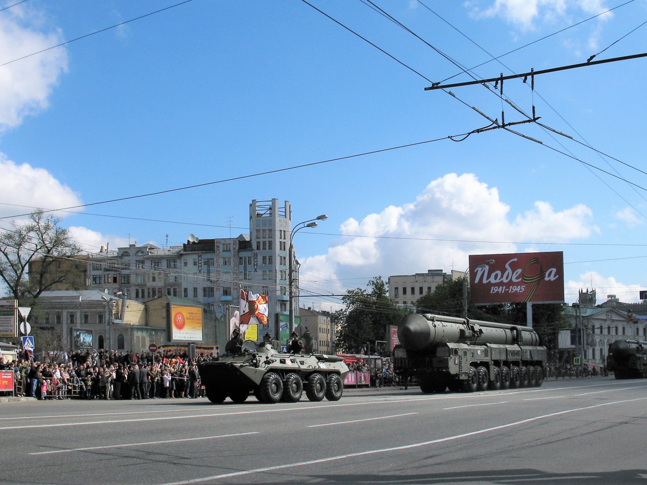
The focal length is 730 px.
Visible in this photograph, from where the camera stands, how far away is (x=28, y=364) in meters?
27.8

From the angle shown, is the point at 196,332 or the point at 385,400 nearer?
the point at 385,400

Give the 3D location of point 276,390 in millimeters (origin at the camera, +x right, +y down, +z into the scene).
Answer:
(-1364, 4273, 20859)

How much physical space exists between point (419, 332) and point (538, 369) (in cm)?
1202

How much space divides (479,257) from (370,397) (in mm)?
34293

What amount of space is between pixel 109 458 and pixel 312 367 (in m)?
14.0

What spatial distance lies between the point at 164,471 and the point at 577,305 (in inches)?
2611

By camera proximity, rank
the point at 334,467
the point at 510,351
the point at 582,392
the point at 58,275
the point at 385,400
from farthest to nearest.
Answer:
the point at 58,275 → the point at 510,351 → the point at 582,392 → the point at 385,400 → the point at 334,467

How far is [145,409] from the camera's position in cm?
1814

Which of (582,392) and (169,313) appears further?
(169,313)

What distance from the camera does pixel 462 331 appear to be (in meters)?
31.7

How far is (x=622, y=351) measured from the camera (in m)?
54.3

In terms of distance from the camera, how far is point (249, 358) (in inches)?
814

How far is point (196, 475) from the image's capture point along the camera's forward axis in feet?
25.6

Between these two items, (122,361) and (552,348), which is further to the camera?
(552,348)

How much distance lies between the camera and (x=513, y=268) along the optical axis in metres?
56.5

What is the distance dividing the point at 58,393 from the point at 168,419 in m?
15.2

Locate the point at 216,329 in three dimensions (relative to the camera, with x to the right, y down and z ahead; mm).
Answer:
(-10164, 8330, 69000)

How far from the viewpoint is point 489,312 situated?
68375mm

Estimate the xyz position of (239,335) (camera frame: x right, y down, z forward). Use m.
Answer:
(-2.60, 2.87, 22.33)

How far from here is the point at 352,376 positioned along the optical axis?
37.6 metres

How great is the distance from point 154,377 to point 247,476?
21.6 metres

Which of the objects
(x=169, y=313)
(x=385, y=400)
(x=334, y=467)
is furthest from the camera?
(x=169, y=313)
